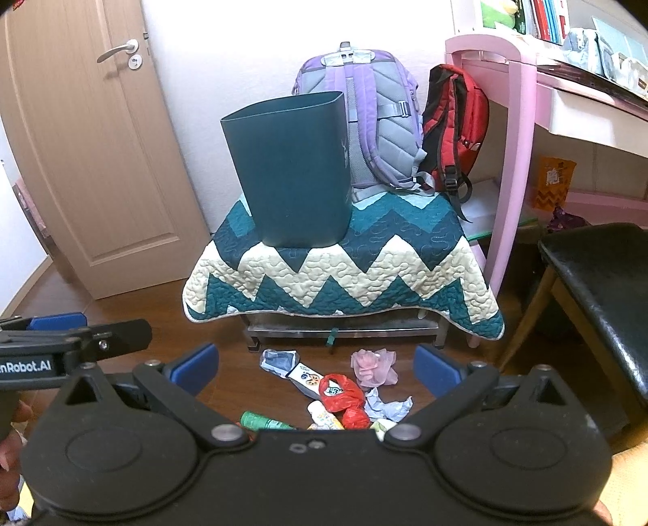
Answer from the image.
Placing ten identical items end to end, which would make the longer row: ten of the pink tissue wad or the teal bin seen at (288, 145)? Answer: the teal bin
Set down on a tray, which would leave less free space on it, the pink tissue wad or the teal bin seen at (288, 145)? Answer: the teal bin
